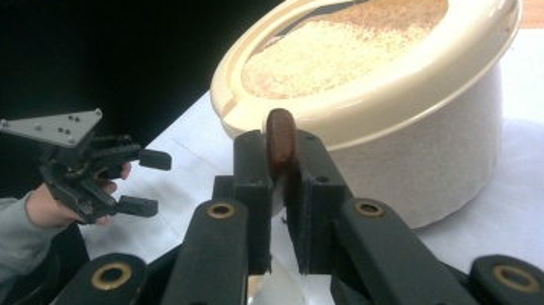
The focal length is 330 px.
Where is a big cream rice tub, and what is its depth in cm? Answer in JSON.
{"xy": [372, 55], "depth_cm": 22.0}
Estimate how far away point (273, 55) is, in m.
0.266
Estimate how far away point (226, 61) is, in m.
0.272
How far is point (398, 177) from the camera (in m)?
0.196
